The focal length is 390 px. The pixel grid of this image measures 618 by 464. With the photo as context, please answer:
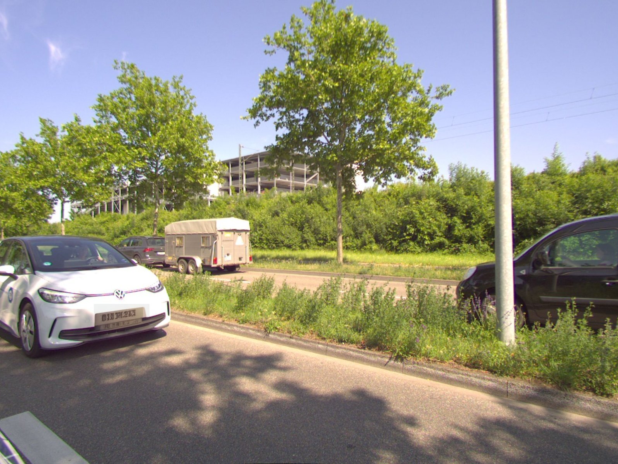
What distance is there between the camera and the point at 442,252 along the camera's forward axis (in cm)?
2494

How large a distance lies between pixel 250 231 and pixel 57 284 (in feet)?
31.8

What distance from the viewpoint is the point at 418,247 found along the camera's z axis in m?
25.6

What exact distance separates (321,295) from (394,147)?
932 centimetres

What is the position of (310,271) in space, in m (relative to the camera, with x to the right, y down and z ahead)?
(0.06, 1.51, 15.19)

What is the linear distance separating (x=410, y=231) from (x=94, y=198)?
28923 mm

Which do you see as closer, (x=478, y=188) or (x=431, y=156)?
(x=431, y=156)

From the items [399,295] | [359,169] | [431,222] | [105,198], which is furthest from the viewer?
[105,198]

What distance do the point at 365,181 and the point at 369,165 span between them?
182cm

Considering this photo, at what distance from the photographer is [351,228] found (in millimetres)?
29436

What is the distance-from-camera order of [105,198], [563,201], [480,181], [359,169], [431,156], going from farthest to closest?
[105,198] > [480,181] > [563,201] > [359,169] > [431,156]

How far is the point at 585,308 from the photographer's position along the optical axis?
5.52 meters

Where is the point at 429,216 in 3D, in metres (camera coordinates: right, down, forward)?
(7.88, -0.99, 25.92)

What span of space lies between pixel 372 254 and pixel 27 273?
908 inches

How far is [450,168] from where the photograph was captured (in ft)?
104

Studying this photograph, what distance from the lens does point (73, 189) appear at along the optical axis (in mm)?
33688

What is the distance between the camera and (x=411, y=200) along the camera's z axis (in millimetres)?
29854

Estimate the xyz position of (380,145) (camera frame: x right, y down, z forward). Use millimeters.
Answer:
(2529, -2988, 13958)

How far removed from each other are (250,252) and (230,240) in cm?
95

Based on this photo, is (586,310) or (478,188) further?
(478,188)

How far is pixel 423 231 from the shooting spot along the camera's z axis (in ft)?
83.8

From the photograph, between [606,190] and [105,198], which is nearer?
[606,190]

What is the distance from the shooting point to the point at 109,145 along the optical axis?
874 inches
